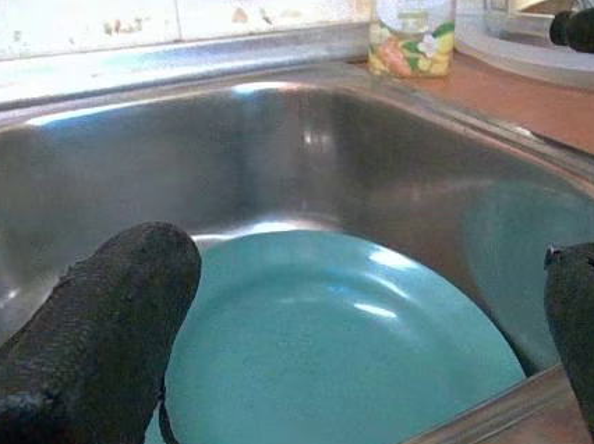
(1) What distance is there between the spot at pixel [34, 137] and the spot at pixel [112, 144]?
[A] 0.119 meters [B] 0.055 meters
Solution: B
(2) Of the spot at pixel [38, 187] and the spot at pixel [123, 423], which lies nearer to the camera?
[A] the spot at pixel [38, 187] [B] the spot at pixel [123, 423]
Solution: B
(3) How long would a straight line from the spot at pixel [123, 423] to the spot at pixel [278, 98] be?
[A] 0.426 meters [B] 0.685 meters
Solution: A
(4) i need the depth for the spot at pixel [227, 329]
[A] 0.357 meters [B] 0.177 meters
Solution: A
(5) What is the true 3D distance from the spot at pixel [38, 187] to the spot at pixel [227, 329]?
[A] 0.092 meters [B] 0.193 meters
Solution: B
